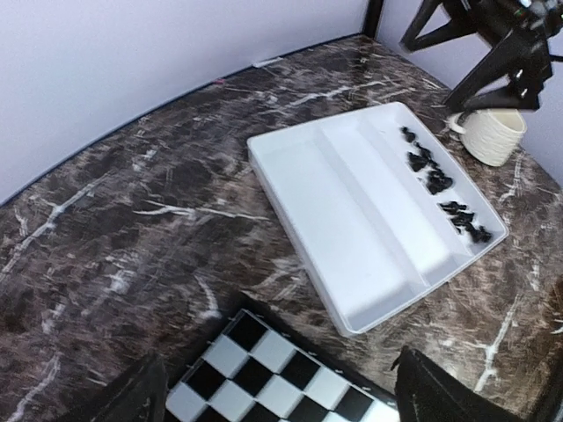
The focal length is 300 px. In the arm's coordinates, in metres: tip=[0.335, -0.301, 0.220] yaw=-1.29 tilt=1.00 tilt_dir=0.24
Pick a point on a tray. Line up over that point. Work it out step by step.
Tray: at (376, 242)
Going straight down, the gripper lands at: (269, 382)
Error right in the picture: about 0.127 m
Error up in the picture: about 0.153 m
Picture right, in the arm's axes = (cos(yaw), sin(yaw)) = (cos(-1.29), sin(-1.29)) = (0.277, -0.961)
Picture up, in the arm's axes = (-sin(yaw), cos(yaw)) = (0.961, 0.277)
Move = error right * picture right + error up * picture up = 0.127 * (0.277, -0.961) + 0.153 * (0.961, 0.277) = (0.182, -0.080) m
Target = tip + move = (0.335, -0.301) + (0.182, -0.080) = (0.517, -0.381) m
Distance to move = sqrt(0.182^2 + (-0.080)^2) = 0.199 m
Lined up already (within 0.02 m)? 0.199 >= 0.02, so no
